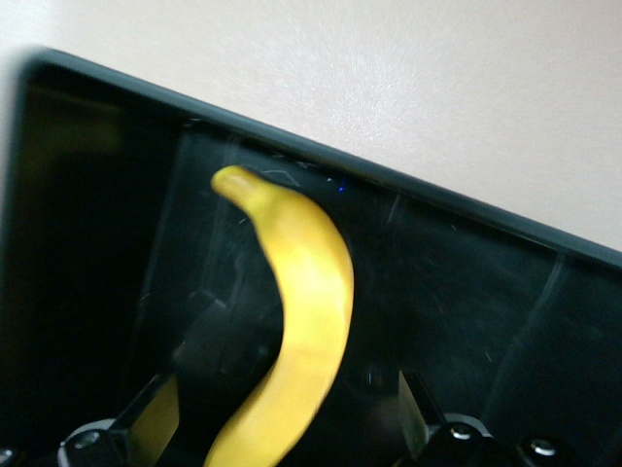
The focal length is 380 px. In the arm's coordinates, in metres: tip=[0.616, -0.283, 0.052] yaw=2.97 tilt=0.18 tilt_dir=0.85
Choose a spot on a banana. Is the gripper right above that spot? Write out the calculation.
Banana: at (306, 293)
Spot straight below the gripper: (295, 359)
Gap right in the picture: about 0.005 m
Gap up in the picture: about 0.033 m
Picture right, in the arm's axes = (cos(yaw), sin(yaw)) = (cos(2.97), sin(2.97)) = (-0.985, 0.171)
Picture up, in the arm's axes = (-sin(yaw), cos(yaw)) = (-0.171, -0.985)
Move = gap right * picture right + gap up * picture up = 0.005 * (-0.985, 0.171) + 0.033 * (-0.171, -0.985) = (-0.011, -0.032) m
Goal = tip + move = (0.616, -0.283) + (-0.011, -0.032) = (0.605, -0.315) m
Length of the move = sqrt((-0.011)^2 + (-0.032)^2) = 0.034 m
Lined up (within 0.02 m)? 0.034 >= 0.02, so no
